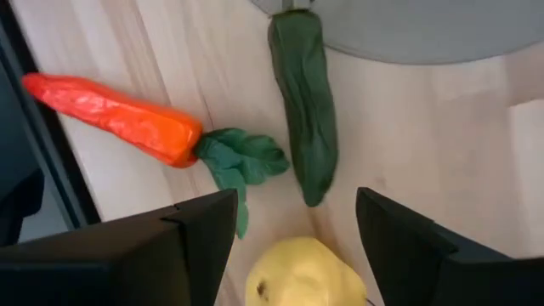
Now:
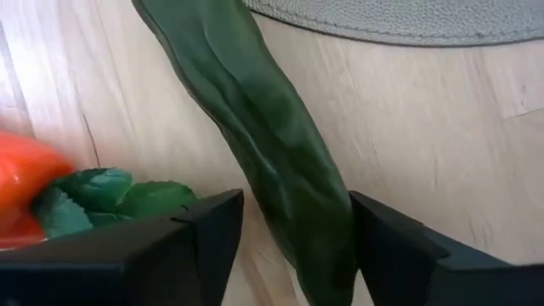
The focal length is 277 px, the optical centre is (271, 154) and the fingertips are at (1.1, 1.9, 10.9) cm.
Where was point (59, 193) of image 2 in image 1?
[211, 140]
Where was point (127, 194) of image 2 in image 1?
[240, 141]
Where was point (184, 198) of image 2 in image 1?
[268, 144]
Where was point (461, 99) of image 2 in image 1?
[416, 92]
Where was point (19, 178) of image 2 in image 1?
[189, 135]
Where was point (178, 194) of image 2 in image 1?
[266, 141]
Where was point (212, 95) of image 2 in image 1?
[296, 92]
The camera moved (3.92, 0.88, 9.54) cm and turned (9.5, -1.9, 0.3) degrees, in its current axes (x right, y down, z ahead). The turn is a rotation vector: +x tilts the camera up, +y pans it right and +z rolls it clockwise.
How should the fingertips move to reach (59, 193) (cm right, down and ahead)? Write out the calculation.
In image 1: (211, 140)
Lens distortion: small
Corrected for the turn = (211, 140) rotated by (-9.5, 1.9, -0.3) degrees = (220, 186)
Disparity in x = 220 - 59 = 161 px
Pixels from centre = 220 - 271 = -51 px
Depth = (focal length * move right - pixels from centre * move ahead) / disparity = (277 * 3.92 - (-51) * 9.54) / 161 = (1085.84 - (-486.54)) / 161 = 1572.38 / 161 = 9.8 cm
Right of the camera = (x - centre x) * depth / focal length = (59 - 271) * 9.8 / 277 = -7.5 cm
Down from the camera = (y - centre y) * depth / focal length = (193 - 154) * 9.8 / 277 = 1.4 cm
Offset = (right, down, depth) - fingertips = (-7.5, 1.4, 9.8) - (1.1, 1.9, 10.9) = (-8.6, -0.5, -1.1) cm
Between the fingers? no
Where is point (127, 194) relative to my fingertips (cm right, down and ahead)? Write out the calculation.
In image 1: (240, 141)
Lens distortion: small
Corrected for the turn = (240, 141) rotated by (-9.5, 1.9, -0.3) degrees = (249, 187)
Disparity in x = 249 - 127 = 122 px
Pixels from centre = 249 - 271 = -22 px
Depth = (focal length * move right - pixels from centre * move ahead) / disparity = (277 * 3.92 - (-22) * 9.54) / 122 = (1085.84 - (-209.88)) / 122 = 1295.72 / 122 = 10.6 cm
Right of the camera = (x - centre x) * depth / focal length = (127 - 271) * 10.6 / 277 = -5.5 cm
Down from the camera = (y - centre y) * depth / focal length = (194 - 154) * 10.6 / 277 = 1.5 cm
Offset = (right, down, depth) - fingertips = (-5.5, 1.5, 10.6) - (1.1, 1.9, 10.9) = (-6.6, -0.4, -0.3) cm
Between the fingers? no
